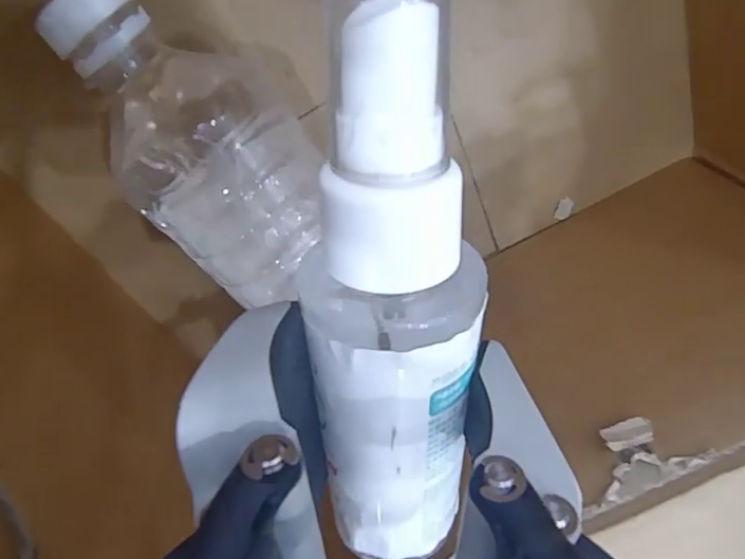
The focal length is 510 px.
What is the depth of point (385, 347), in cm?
9.6
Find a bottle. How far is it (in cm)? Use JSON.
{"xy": [394, 285], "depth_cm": 9.3}
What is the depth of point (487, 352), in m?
0.123
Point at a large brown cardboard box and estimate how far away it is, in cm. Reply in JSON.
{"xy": [704, 2], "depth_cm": 20.6}
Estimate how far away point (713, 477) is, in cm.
16.2
